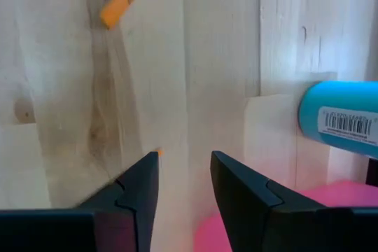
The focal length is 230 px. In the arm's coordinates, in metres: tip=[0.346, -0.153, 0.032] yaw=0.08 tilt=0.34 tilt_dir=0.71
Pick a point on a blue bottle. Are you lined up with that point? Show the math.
Blue bottle: at (351, 120)
Going straight down, the gripper lands at: (166, 142)
Error right in the picture ≈ 0.107 m
Error up in the picture ≈ 0.016 m
Picture right, in the arm's axes = (cos(yaw), sin(yaw)) = (cos(0.08), sin(0.08)) = (0.997, 0.080)
Picture up, in the arm's axes = (-sin(yaw), cos(yaw)) = (-0.080, 0.997)
Move = error right · picture right + error up · picture up = 0.107 · (0.997, 0.080) + 0.016 · (-0.080, 0.997) = (0.105, 0.025) m
Goal = tip + move = (0.346, -0.153) + (0.105, 0.025) = (0.451, -0.128) m
Distance to move = √(0.105² + 0.025²) = 0.108 m
Lined up (within 0.02 m)? 0.108 ≥ 0.02, so no
